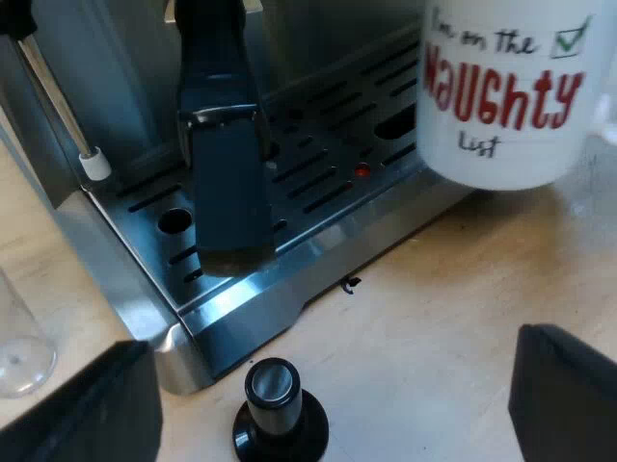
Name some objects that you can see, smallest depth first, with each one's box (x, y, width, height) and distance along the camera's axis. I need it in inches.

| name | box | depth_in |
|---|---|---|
| silver espresso machine | [0, 0, 469, 394] | 6.4 |
| black portafilter | [175, 0, 100, 276] | 6.7 |
| white mug | [416, 0, 201, 190] | 9.3 |
| black coffee tamper | [233, 358, 96, 104] | 10.4 |
| clear glass cup | [0, 268, 57, 130] | 12.7 |

